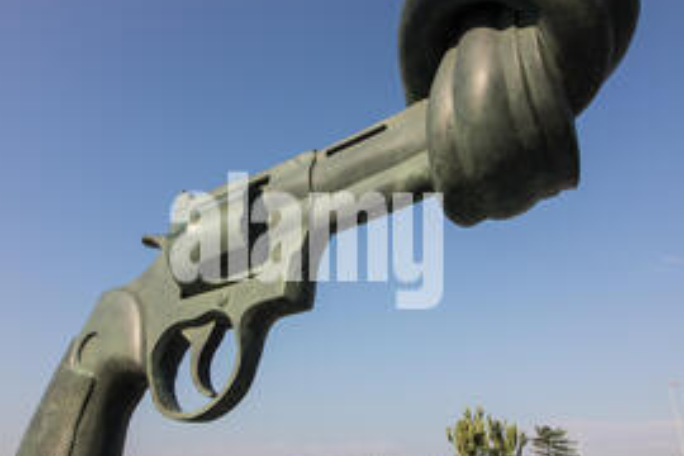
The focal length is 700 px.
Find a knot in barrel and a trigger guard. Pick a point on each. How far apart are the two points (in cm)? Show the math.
Knot in barrel: at (515, 51), depth ≈ 195.4 cm
Trigger guard: at (173, 361), depth ≈ 299.6 cm
Gap in the image plane ≈ 153.0 cm
Depth gap = 299.6 − 195.4 = 104.2 cm
Distance = √(gap in the image plane² + depth gap²) = √(153.0² + 104.2²) = 185.1 cm
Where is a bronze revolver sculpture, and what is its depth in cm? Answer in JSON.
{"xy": [447, 140], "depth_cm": 206.3}
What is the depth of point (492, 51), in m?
1.985
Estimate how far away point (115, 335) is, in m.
3.035
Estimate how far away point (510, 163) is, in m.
1.985
